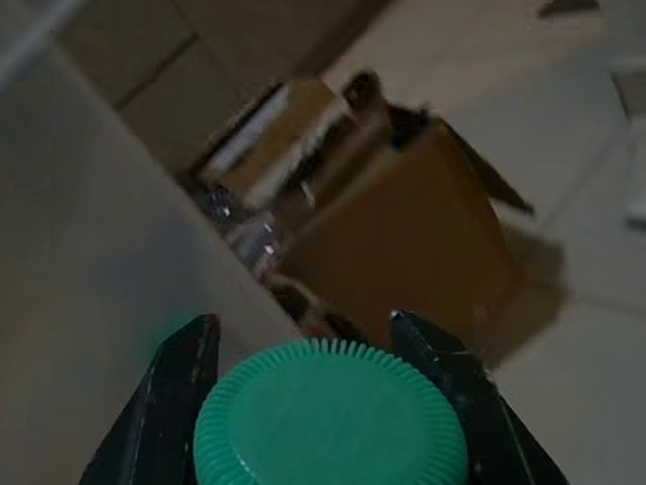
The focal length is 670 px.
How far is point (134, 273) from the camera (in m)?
0.290
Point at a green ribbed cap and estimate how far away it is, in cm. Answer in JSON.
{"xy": [333, 454], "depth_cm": 6.6}
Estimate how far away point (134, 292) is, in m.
0.290
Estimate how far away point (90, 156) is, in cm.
27.1
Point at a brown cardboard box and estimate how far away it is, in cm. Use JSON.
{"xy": [411, 239], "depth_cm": 83.1}
